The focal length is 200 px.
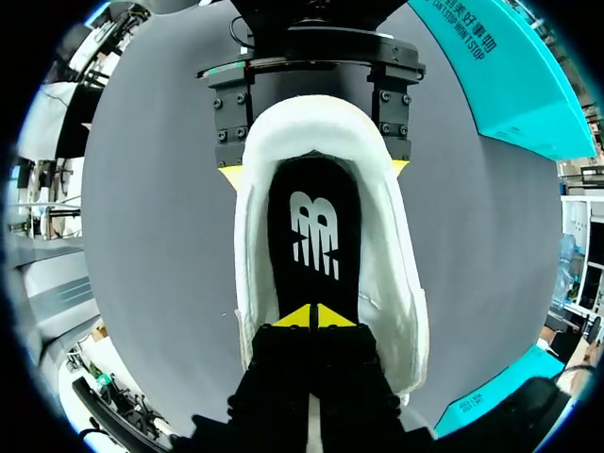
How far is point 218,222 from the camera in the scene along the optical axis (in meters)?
0.166

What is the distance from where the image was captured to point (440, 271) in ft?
0.547

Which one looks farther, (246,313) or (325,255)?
(325,255)

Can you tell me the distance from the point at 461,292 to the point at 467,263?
3.2cm

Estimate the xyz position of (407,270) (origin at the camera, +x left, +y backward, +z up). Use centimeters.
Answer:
(-4.1, -8.0, -1.7)

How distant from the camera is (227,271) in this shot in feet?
0.557

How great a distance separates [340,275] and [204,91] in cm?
23.5

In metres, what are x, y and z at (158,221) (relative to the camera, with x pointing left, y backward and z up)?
(0.172, -0.167, 0.012)

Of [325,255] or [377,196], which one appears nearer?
[377,196]

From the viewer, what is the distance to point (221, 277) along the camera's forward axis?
171 millimetres

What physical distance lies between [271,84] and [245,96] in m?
0.099

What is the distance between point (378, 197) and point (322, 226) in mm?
51

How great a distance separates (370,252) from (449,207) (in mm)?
112

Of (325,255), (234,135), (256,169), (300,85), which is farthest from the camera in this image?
(300,85)

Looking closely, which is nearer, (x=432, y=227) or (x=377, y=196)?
(x=377, y=196)

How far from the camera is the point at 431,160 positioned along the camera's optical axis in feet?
0.516

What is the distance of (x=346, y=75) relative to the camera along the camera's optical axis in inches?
5.91

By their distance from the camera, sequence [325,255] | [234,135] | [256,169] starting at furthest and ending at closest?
[325,255]
[234,135]
[256,169]

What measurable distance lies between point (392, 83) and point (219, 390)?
368 millimetres

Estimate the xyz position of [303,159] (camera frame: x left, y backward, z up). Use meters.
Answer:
(0.007, -0.119, 0.046)

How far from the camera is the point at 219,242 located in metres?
0.167

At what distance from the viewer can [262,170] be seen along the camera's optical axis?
0.070 meters

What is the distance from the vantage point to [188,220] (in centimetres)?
16.6
